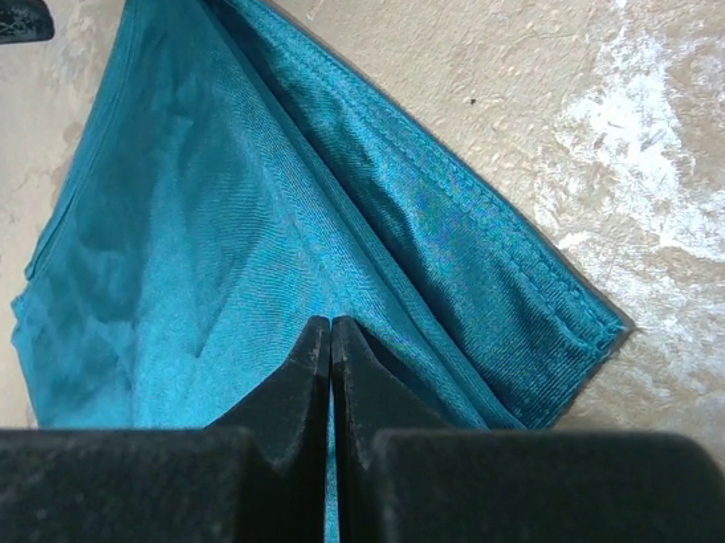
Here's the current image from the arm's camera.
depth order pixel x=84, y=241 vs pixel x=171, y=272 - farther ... pixel x=84, y=241
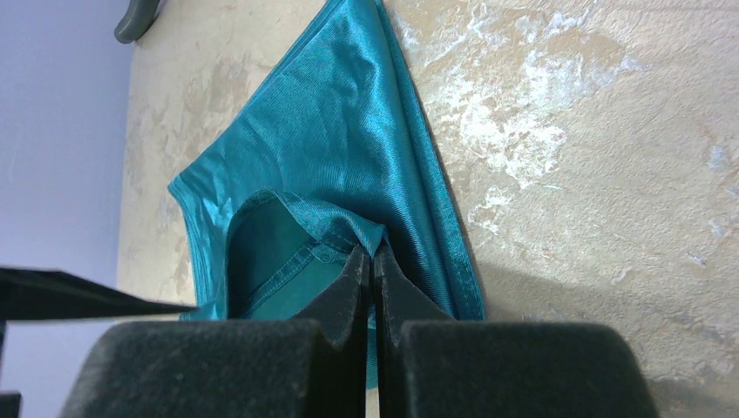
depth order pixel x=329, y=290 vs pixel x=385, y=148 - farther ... pixel x=385, y=148
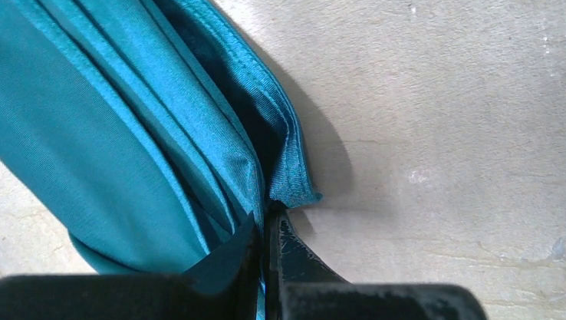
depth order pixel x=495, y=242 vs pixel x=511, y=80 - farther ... pixel x=495, y=242
